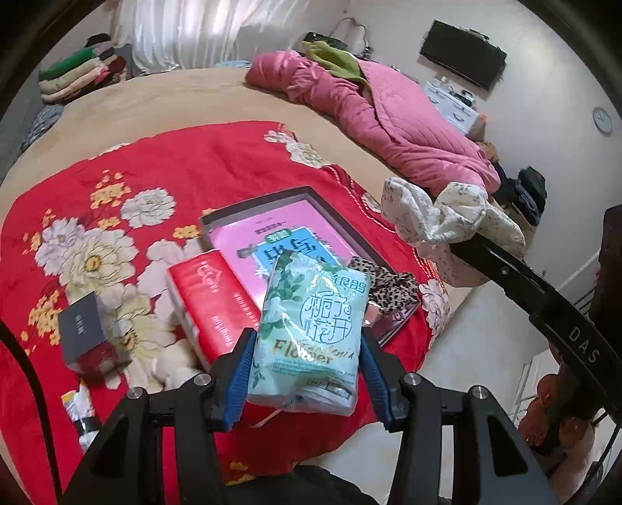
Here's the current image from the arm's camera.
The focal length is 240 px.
Guess how far the tray at column 311, row 194 is from the lens.
[A] 24.7 centimeters
[B] 45.3 centimeters
[B]

Let me know the depth of the red floral blanket at column 217, row 171.
[A] 45.3 centimeters
[B] 26.9 centimeters
[A]

How far is the red floral blanket at column 217, row 171 located from the spot at pixel column 460, row 186?
[A] 47.9 centimeters
[B] 30.1 centimeters
[A]

Would you say the spot at pixel column 248, row 142 or the spot at pixel column 460, row 186 is farther from the camera?
[A] the spot at pixel column 248, row 142
[B] the spot at pixel column 460, row 186
[A]

Compute the depth of the spot at pixel column 343, row 295 in camera coordinates.
[A] 20.2 centimeters
[B] 3.6 centimeters
[C] 11.4 centimeters
[D] 6.4 centimeters
[C]

Can you tell if the spot at pixel column 420, row 283 is closer to the camera than the spot at pixel column 457, row 177?
[A] No
[B] Yes
[B]

Does the spot at pixel column 282, row 178 lie farther from the camera than the spot at pixel column 453, row 404?
[A] No
[B] Yes
[B]

